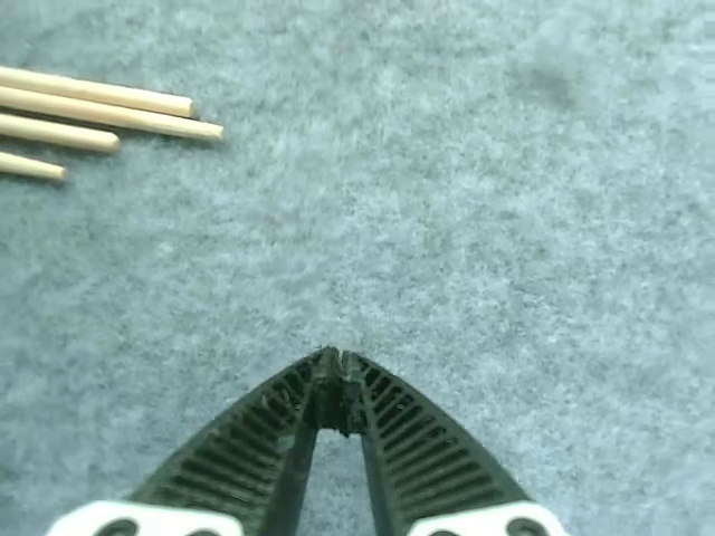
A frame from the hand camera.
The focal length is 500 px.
Of the spot at (361, 500) and the spot at (307, 93), the camera is closer to the spot at (361, 500).
The distance between the lens and the spot at (253, 299) is 14.2 cm.
The camera is separated from the spot at (35, 91) by 14.8 cm.
In this image, the depth of the spot at (231, 390) is roughly 13.6 cm.
The depth of the spot at (400, 227) is 14.9 cm.
Looking through the camera, the spot at (126, 136) is about 14.9 cm away.
